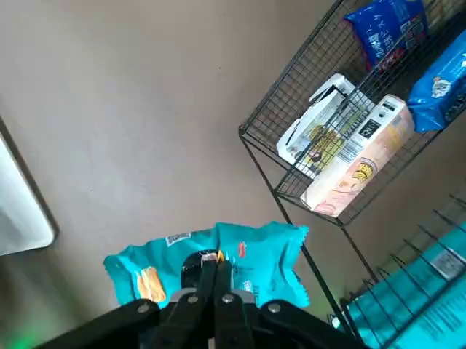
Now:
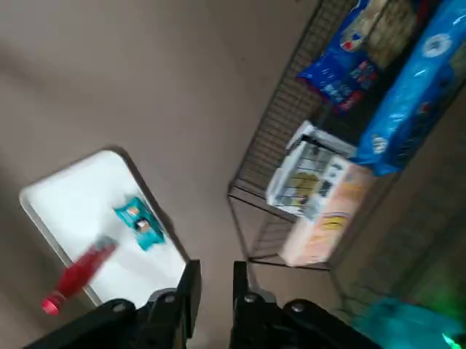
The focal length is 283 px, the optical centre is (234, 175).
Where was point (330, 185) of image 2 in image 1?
[375, 125]
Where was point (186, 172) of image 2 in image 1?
[194, 107]
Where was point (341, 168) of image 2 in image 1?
[393, 108]
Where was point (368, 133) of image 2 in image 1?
[427, 77]
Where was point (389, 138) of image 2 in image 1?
[453, 83]
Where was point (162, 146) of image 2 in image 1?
[173, 71]
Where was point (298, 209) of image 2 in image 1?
[309, 165]
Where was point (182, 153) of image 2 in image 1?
[194, 83]
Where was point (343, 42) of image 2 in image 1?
out of view
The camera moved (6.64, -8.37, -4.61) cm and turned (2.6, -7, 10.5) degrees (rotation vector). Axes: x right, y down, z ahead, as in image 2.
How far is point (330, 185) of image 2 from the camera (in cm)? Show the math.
Same point in image 1: (375, 125)
Lens distortion: small
Without the rotation = (375, 125) rotated by (-2.6, 7, -10.5) degrees = (408, 106)
Shift in y = 106 - 185 = -79 px
Pixels from centre = 106 - 175 = -69 px
Depth = (focal length * move down - pixels from centre * move ahead) / shift = (283 * (-8.37) - (-69) * (-4.61)) / (-79) = (-2368.71 - 318.09) / (-79) = -2686.8 / (-79) = 34.0 cm
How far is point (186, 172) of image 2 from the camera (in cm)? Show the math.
Same point in image 1: (194, 107)
Lens distortion: small
Without the rotation = (194, 107) rotated by (-2.6, 7, -10.5) degrees = (219, 126)
Shift in y = 126 - 172 = -46 px
Pixels from centre = 126 - 175 = -49 px
Depth = (focal length * move down - pixels from centre * move ahead) / shift = (283 * (-8.37) - (-49) * (-4.61)) / (-46) = (-2368.71 - 225.89) / (-46) = -2594.6 / (-46) = 56.4 cm
